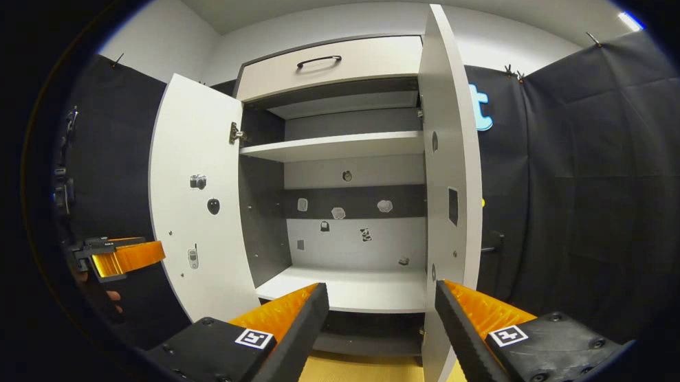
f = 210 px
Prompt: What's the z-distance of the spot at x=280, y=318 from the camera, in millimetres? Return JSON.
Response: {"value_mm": 87}

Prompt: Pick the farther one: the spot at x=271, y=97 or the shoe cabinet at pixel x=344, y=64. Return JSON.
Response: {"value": "spot at x=271, y=97"}

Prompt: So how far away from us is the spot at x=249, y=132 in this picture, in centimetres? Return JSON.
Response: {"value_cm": 48.4}

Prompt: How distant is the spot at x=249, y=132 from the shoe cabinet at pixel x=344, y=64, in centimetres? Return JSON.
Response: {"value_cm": 30.2}

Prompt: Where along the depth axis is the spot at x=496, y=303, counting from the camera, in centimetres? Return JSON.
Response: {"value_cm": 7.2}

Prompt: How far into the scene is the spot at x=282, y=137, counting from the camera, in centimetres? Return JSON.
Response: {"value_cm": 62.5}

